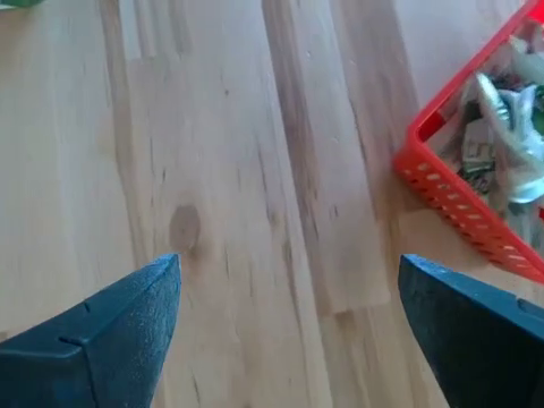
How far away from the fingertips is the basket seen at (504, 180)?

approx 13.3 cm

